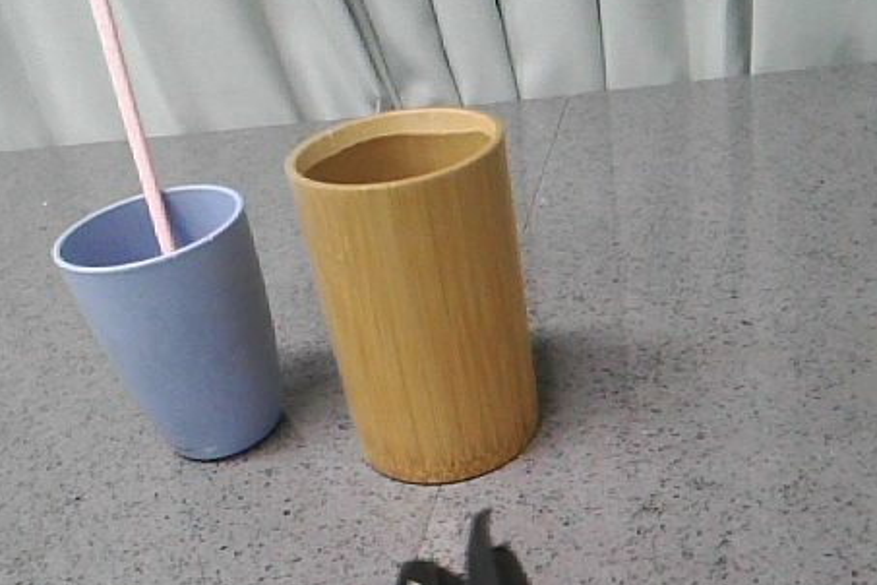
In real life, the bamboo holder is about six inches long.
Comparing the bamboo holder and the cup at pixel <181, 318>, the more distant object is the cup.
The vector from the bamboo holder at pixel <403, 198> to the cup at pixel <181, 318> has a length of four inches.
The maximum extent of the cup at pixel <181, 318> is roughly five inches.
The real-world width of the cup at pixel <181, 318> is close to three inches.
